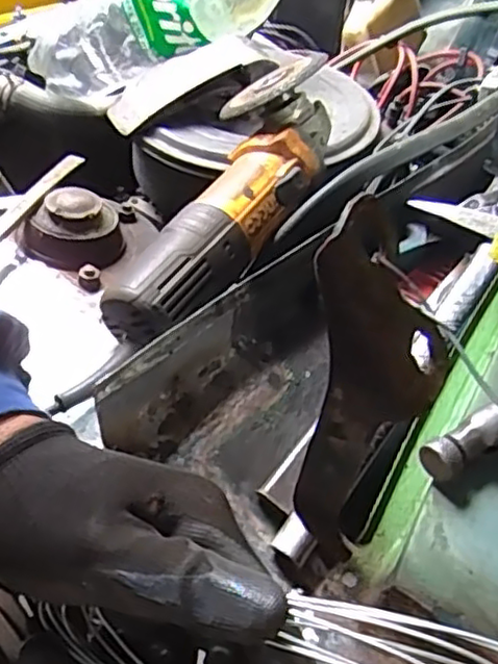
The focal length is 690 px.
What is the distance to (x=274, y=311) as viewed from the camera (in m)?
0.47

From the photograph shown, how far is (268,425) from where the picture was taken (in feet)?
1.45

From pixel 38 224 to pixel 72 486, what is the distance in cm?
29.4

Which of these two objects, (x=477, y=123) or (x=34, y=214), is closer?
(x=34, y=214)

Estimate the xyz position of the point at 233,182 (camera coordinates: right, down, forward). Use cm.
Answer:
(-1.1, -10.6, 49.1)

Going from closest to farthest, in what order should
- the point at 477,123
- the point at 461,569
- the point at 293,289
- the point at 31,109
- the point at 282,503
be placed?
the point at 461,569 → the point at 282,503 → the point at 293,289 → the point at 477,123 → the point at 31,109

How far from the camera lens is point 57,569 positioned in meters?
0.24

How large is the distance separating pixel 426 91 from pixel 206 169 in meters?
0.47

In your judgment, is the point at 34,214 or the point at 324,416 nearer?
the point at 324,416

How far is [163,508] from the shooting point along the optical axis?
0.25 meters

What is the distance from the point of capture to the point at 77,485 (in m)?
0.25

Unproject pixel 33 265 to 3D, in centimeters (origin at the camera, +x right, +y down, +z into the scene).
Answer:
(-15.5, -4.8, 49.3)

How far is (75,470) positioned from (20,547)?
3.3cm

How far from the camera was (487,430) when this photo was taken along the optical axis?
0.28 m

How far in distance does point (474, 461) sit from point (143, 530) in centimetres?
14.0

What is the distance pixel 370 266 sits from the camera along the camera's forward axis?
219mm

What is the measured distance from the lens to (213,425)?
42.8 cm

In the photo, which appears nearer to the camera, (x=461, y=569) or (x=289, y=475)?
(x=461, y=569)

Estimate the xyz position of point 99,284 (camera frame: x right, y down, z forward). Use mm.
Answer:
(-106, -34, 489)

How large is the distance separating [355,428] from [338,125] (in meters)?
0.45

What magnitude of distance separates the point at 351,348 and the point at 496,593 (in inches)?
4.36

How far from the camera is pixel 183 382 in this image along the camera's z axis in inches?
17.06

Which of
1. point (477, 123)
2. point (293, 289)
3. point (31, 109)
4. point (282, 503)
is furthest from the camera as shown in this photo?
point (31, 109)
